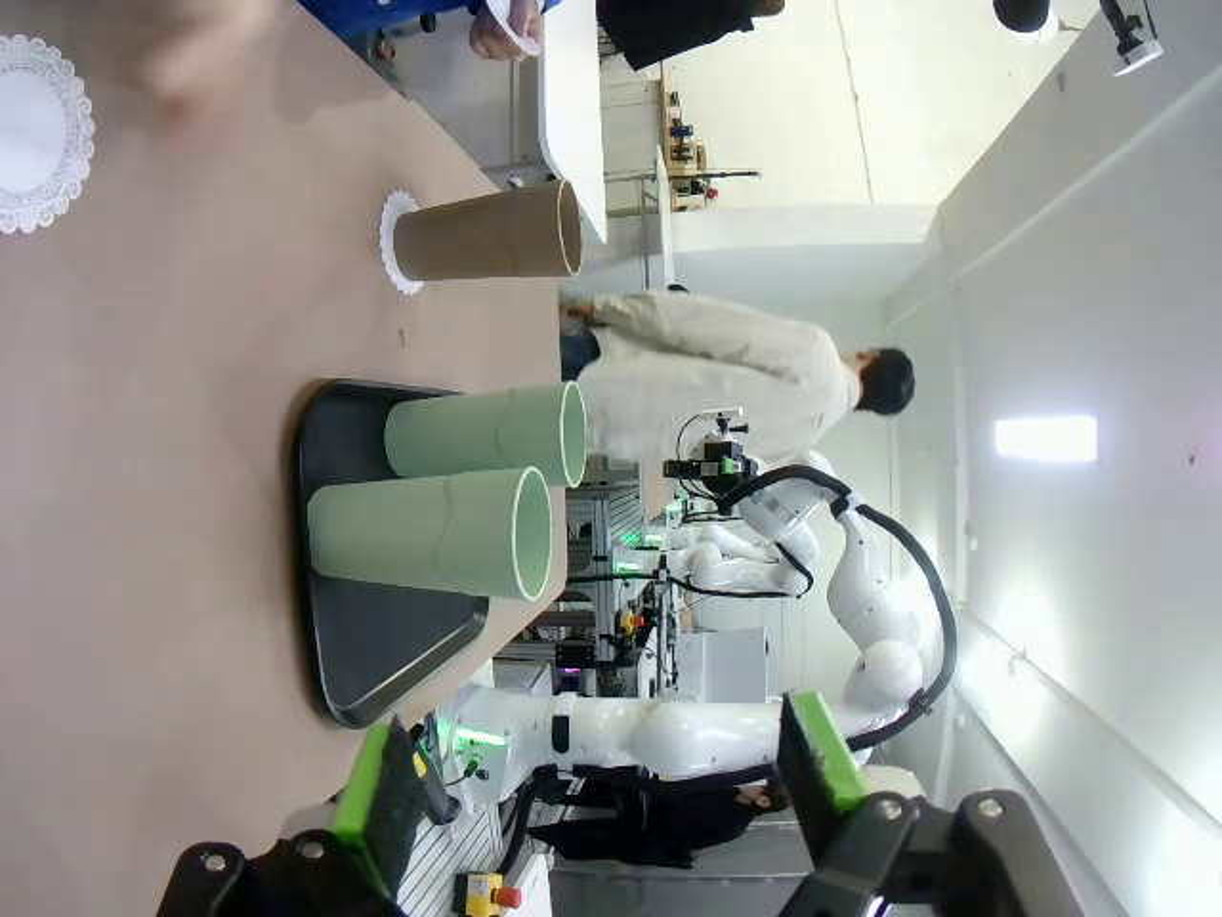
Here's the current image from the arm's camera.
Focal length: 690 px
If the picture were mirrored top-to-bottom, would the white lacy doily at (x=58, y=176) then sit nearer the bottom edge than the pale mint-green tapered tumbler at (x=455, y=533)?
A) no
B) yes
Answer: B)
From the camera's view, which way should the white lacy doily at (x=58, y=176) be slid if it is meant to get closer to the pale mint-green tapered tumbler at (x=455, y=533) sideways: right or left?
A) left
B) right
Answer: B)
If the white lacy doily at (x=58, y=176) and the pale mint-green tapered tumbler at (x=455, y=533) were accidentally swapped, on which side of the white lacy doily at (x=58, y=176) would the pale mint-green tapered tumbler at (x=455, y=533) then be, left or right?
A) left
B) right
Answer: A)
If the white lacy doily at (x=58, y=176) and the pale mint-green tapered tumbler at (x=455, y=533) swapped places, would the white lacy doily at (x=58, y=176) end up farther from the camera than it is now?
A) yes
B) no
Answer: A)
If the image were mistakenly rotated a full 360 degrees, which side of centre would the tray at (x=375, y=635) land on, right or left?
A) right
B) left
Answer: B)
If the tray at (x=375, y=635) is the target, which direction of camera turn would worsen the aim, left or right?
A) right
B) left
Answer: A)
